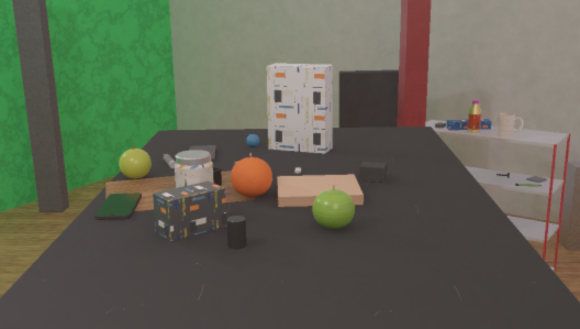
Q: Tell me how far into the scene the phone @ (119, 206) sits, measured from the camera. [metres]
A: Relative to the camera, the phone @ (119, 206) sits at a depth of 1.3 metres.
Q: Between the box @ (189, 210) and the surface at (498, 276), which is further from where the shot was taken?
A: Between the surface at (498, 276) and the box @ (189, 210), the greater distance from the camera belongs to the box @ (189, 210).
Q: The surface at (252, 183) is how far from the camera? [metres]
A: From where the picture was taken, the surface at (252, 183) is about 1.3 metres away.
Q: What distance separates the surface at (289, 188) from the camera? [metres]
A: The estimated depth of the surface at (289, 188) from the camera is 1.3 metres.
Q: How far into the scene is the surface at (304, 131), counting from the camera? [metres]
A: From the look of it, the surface at (304, 131) is 1.7 metres from the camera.
